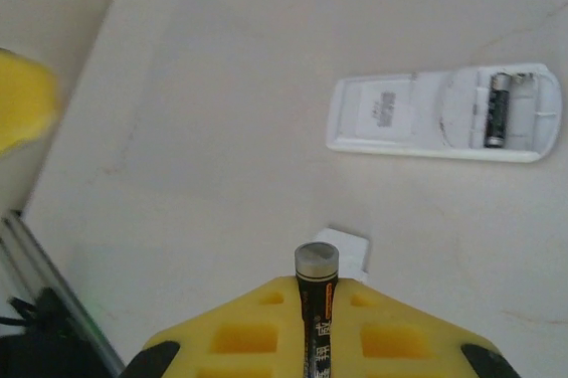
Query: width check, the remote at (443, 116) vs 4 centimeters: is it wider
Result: Yes.
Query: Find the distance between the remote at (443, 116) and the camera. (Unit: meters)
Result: Looks like 0.237 meters.
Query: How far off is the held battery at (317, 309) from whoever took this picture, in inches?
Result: The depth is 3.5 inches.
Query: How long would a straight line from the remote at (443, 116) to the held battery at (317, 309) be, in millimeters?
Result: I'd say 177 millimeters.
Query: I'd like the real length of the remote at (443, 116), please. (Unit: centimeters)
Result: I'd say 14.5 centimeters.
